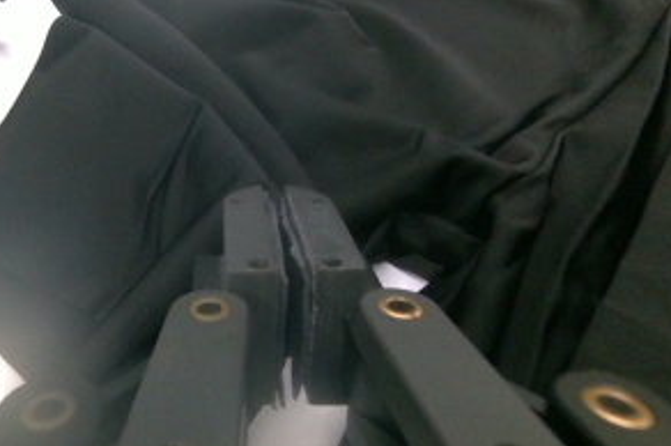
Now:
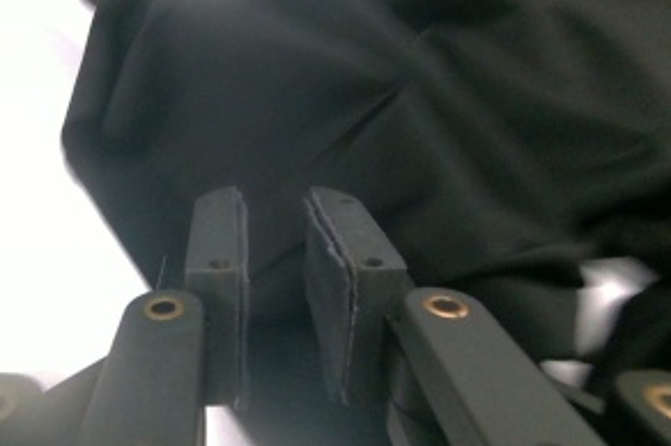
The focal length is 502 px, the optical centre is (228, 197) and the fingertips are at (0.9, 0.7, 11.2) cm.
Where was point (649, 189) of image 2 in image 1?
[415, 184]
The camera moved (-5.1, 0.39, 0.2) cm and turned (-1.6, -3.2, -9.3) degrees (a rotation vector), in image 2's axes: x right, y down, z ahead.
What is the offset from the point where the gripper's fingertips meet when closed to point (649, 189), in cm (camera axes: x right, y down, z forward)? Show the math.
Same point in image 1: (415, 184)
Lens distortion: small
With the camera's turn undone = (415, 184) rotated by (1.6, 3.2, 9.3) degrees = (448, 203)
Shift in x = 448 - 649 = -201 px
Pixels from centre = 448 - 228 = 220 px
Depth = (focal length * move right - pixels from centre * move ahead) / shift = (502 * (-5.1) - 220 * 0.2) / (-201) = (-2560.2 - 44) / (-201) = -2604.2 / (-201) = 13.0 cm
Right of the camera = (x - centre x) * depth / focal length = (649 - 228) * 13.0 / 502 = 10.9 cm
Down from the camera = (y - centre y) * depth / focal length = (189 - 197) * 13.0 / 502 = -0.2 cm
From the fingertips = (right, down, depth) - fingertips = (10.9, -0.2, 13.0) - (0.9, 0.7, 11.2) = (10.0, -0.9, 1.8) cm
Between the fingers? no
